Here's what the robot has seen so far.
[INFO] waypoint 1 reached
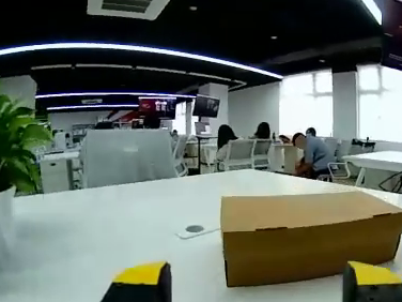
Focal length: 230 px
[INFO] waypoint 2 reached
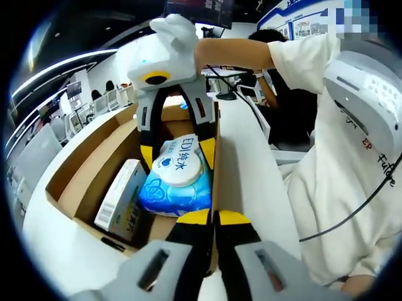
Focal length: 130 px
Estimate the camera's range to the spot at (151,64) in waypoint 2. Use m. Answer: approx. 0.1m
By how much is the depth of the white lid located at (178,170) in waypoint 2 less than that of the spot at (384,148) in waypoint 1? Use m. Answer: 3.3m
